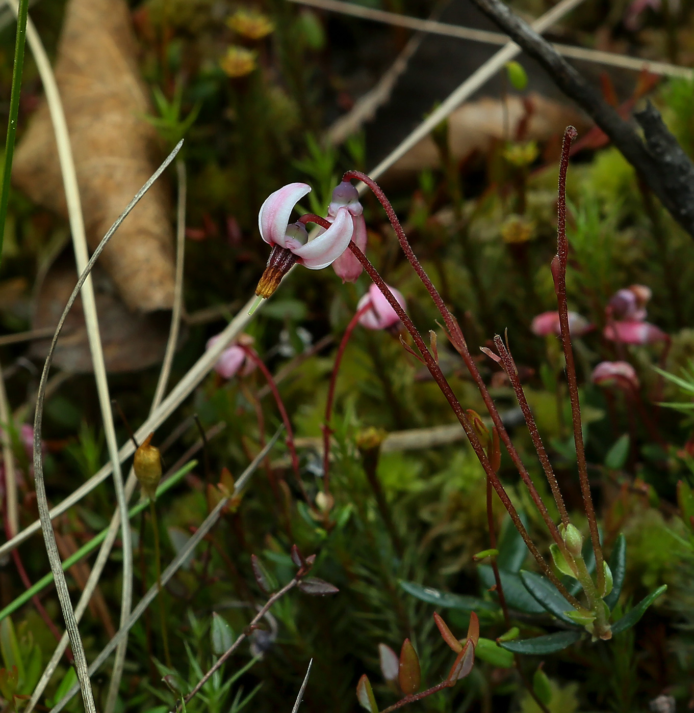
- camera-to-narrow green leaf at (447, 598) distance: 0.09 metres.
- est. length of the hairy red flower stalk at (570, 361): 0.03 metres.
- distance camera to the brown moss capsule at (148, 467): 0.08 metres.
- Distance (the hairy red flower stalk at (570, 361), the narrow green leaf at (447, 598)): 0.02 metres.
